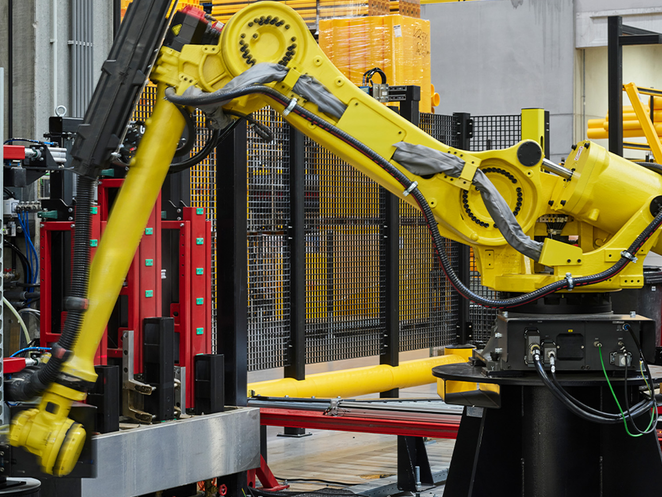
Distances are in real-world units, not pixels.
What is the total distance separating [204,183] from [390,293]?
101 inches

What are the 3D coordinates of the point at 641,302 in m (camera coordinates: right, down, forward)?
(2.19, 0.38, 8.05)

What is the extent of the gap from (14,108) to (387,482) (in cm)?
362

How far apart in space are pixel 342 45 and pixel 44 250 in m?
10.1

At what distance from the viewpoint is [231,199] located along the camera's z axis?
23.7ft

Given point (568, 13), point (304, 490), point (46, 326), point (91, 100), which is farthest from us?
point (568, 13)

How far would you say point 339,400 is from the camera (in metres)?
7.05

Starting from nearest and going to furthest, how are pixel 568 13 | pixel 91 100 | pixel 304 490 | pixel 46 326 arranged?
pixel 91 100 < pixel 46 326 < pixel 304 490 < pixel 568 13

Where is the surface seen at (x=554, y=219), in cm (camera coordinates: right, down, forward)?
(96, -12, 490)

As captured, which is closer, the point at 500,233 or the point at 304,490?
the point at 500,233

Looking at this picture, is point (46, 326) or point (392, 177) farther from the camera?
point (46, 326)

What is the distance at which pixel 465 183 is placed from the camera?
15.6ft

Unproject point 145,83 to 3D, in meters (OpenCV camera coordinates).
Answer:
(-0.75, -0.66, 4.54)

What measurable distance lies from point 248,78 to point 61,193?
2.12m

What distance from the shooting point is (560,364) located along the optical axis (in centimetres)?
471

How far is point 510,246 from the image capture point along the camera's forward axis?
479 centimetres

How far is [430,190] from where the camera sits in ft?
15.7

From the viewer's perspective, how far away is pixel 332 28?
1596 centimetres

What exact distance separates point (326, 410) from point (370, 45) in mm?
9303

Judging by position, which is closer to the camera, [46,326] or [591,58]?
[46,326]

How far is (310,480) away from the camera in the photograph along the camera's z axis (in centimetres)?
787

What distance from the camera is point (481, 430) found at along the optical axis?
16.1 ft

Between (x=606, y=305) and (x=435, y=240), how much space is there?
2.76 feet
